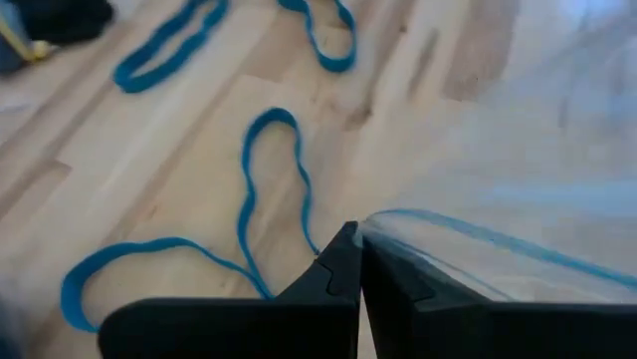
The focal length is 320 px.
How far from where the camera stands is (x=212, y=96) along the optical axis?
29.1 centimetres

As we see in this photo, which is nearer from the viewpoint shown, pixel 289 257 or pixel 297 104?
pixel 289 257

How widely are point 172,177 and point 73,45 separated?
236 millimetres

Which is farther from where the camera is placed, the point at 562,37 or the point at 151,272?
the point at 562,37

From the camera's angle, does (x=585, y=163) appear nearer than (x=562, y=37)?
Yes

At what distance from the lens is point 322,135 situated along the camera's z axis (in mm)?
258

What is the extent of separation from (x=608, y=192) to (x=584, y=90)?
0.091 m

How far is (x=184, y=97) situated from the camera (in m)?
0.294

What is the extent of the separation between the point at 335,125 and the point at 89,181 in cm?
20.7

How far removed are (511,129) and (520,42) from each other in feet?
0.324

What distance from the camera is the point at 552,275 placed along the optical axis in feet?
0.625

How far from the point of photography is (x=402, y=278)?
0.066 metres

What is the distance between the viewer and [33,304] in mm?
217

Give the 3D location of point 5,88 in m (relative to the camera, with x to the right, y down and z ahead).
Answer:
(-0.325, -0.096, 0.329)

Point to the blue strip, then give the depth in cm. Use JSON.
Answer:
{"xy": [462, 227], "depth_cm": 21.0}

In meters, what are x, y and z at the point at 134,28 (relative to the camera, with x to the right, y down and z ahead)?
(-0.208, -0.171, 0.355)

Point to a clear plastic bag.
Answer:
(518, 150)

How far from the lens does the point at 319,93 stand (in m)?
0.279

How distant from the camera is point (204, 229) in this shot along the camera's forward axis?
0.752 feet
